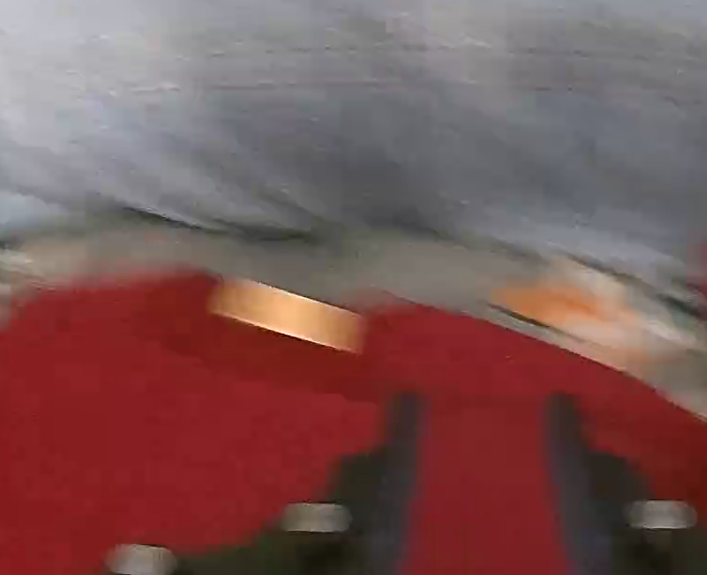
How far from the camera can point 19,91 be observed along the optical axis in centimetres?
30.1

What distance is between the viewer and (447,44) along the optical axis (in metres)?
0.214

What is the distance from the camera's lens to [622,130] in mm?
210

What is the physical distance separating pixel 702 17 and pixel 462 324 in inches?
6.05

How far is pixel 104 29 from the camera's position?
0.265 metres

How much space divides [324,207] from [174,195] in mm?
94

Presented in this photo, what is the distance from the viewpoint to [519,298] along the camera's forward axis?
24.2 cm

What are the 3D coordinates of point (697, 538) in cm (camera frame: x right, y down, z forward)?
(4.6, 3.7, 6.5)

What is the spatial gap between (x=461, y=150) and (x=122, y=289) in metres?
0.181

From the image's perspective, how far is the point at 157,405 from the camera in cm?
22.7

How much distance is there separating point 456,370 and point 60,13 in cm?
28.1

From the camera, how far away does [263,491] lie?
190mm

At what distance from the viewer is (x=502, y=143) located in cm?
23.6

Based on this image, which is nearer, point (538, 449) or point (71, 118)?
point (538, 449)

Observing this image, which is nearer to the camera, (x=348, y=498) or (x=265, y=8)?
(x=348, y=498)

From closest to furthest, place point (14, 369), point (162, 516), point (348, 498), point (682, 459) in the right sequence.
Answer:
point (348, 498)
point (682, 459)
point (162, 516)
point (14, 369)

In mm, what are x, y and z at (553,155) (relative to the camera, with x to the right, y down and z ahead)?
(84, -56, 231)
